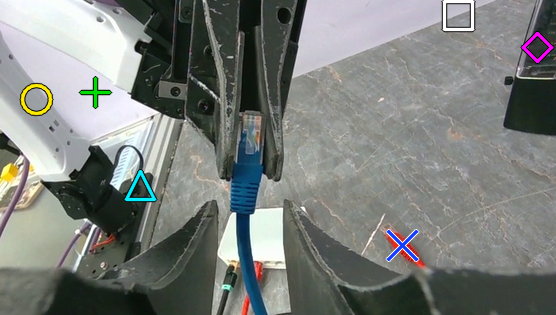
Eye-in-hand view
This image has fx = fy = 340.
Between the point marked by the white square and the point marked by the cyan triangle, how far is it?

About 61.2 centimetres.

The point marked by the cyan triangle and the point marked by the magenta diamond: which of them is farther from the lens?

The point marked by the cyan triangle.

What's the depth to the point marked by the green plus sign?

About 73.9 centimetres.

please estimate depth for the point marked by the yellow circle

About 38.6 centimetres.

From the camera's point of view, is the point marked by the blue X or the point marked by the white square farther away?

The point marked by the white square.

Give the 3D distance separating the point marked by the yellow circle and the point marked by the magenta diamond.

About 53.4 centimetres.

